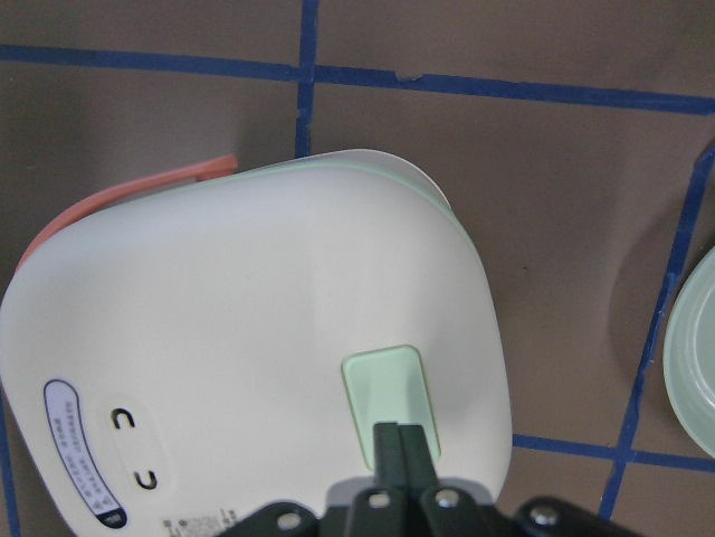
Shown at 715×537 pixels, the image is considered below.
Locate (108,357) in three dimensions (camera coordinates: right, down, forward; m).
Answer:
(-0.085, 0.031, 0.171)

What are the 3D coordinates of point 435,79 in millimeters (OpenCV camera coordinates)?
(43, -111, 311)

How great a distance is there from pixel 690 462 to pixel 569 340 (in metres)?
0.130

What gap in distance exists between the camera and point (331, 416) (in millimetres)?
171

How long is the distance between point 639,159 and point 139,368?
0.296 m

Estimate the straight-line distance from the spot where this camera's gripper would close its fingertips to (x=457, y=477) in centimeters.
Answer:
3.1

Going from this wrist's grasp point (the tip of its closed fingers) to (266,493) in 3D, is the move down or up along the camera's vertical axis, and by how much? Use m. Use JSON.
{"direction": "down", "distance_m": 0.021}

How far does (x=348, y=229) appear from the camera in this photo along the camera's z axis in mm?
160

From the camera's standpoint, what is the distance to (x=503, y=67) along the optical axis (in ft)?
1.001

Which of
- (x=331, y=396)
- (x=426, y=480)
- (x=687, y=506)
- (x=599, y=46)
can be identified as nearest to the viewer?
(x=426, y=480)

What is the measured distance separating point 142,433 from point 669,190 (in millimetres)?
314

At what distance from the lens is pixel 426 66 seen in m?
0.310

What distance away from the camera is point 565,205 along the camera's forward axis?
1.063 feet

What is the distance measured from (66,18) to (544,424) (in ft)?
1.374

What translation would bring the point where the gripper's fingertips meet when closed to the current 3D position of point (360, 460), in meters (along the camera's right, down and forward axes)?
(-0.012, 0.006, 0.016)

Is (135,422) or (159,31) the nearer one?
(135,422)

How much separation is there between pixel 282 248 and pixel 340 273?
2.0 cm

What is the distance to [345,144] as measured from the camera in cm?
32.8

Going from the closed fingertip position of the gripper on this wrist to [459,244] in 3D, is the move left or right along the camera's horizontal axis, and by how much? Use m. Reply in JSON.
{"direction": "right", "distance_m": 0.021}

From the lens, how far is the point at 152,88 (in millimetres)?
331

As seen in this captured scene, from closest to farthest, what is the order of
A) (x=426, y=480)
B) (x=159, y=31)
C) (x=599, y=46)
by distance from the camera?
1. (x=426, y=480)
2. (x=599, y=46)
3. (x=159, y=31)

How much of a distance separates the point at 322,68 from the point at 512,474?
315mm

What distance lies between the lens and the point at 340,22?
1.010 feet

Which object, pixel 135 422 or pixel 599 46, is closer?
pixel 135 422

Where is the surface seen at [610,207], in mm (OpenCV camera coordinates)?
(153, -36, 321)

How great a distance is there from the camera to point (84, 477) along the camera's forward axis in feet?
0.613

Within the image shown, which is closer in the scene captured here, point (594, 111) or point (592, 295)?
point (594, 111)
